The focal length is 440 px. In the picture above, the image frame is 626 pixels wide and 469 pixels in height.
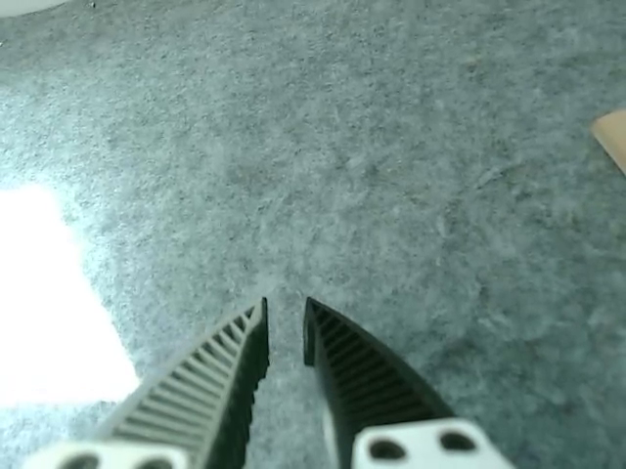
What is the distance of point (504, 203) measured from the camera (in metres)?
0.17

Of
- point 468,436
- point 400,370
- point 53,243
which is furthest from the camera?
point 53,243

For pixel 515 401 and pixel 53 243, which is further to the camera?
pixel 53 243

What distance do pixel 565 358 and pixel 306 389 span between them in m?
0.09

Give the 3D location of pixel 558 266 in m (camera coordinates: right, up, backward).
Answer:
(0.089, -0.011, -0.159)

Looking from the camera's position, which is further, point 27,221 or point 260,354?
point 27,221

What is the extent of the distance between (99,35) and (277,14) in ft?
0.43

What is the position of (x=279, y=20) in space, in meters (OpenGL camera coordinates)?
(-0.019, 0.128, -0.262)

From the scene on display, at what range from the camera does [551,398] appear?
0.464ft

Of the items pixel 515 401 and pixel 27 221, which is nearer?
pixel 515 401

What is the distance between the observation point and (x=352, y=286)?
6.86 inches

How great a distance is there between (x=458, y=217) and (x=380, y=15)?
0.432ft

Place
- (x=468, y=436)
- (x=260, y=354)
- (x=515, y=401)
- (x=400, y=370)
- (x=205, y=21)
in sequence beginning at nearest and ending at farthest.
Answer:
(x=468, y=436)
(x=400, y=370)
(x=260, y=354)
(x=515, y=401)
(x=205, y=21)

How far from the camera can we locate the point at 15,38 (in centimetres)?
33.5

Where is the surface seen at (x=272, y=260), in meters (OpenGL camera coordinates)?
(-0.016, -0.010, -0.189)

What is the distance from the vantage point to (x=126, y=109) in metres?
0.26

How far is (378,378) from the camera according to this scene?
0.308ft

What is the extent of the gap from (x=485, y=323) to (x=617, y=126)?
0.316ft

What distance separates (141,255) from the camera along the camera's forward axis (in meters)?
0.21

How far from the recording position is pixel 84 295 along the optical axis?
0.674 feet

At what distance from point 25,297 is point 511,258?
0.22 m

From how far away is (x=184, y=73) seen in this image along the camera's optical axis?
0.26 meters

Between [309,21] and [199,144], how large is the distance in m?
0.10
